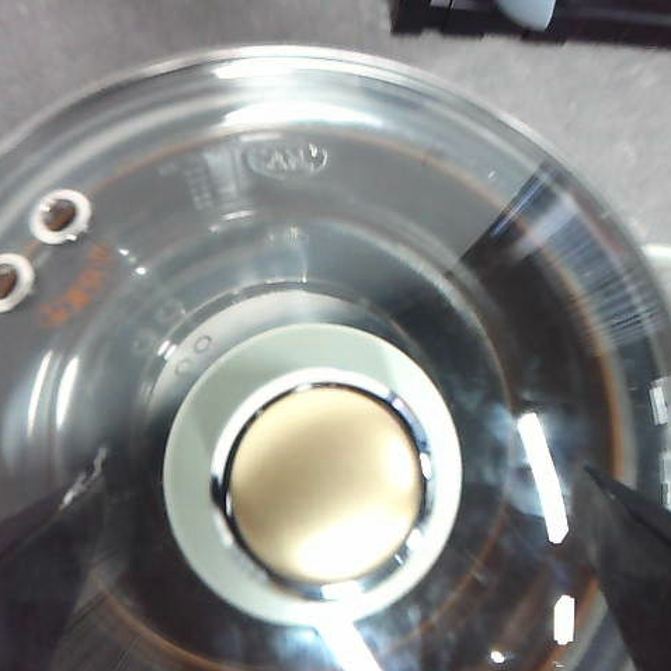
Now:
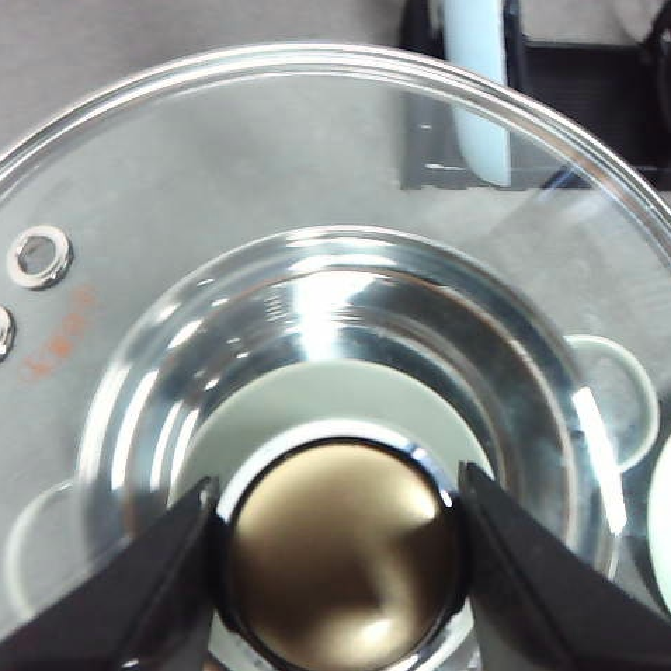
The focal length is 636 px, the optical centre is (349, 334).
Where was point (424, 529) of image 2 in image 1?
moved
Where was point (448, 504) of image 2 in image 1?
moved
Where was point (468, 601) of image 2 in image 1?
on the gripper
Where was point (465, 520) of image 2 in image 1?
on the gripper
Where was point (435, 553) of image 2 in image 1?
moved
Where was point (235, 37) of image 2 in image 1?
out of view
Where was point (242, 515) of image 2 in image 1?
moved
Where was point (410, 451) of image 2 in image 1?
moved
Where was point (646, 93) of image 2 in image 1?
out of view
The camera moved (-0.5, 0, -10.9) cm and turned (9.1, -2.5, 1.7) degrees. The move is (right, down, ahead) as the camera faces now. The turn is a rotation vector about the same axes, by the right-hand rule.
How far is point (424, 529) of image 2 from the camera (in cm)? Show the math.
Match in image 1: it moved, so can't triangulate
Estimated depth ≈ 10.9 cm
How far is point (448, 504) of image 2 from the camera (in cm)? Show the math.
Match in image 1: it moved, so can't triangulate
Estimated depth ≈ 11.1 cm
